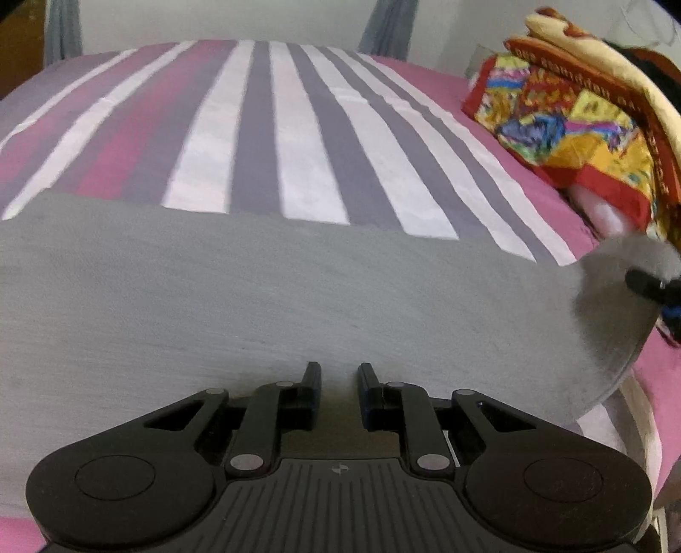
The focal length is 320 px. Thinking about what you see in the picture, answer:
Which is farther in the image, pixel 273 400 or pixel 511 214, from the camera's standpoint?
pixel 511 214

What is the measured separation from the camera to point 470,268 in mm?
264

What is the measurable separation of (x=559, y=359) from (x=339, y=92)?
53.4cm

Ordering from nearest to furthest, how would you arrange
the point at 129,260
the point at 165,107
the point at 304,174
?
the point at 129,260, the point at 304,174, the point at 165,107

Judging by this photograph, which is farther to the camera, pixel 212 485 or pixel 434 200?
pixel 434 200

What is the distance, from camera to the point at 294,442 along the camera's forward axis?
5.38 inches

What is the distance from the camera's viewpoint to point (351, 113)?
423 mm

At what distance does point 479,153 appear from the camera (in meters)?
0.470

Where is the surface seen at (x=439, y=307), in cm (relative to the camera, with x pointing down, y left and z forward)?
(1.0, -7.0, 22.8)

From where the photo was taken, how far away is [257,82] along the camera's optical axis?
0.454 metres

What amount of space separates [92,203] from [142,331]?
13.9 cm

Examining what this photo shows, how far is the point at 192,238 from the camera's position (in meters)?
0.203

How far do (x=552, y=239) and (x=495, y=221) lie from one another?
0.113m

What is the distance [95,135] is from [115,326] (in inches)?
12.04

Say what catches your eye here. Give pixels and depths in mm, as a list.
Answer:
- grey pants (276, 298): 198 mm

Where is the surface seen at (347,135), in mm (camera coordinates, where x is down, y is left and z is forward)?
(-202, -4, 369)

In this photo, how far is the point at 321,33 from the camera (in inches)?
53.68

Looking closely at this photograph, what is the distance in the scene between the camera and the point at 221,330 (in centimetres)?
17.3
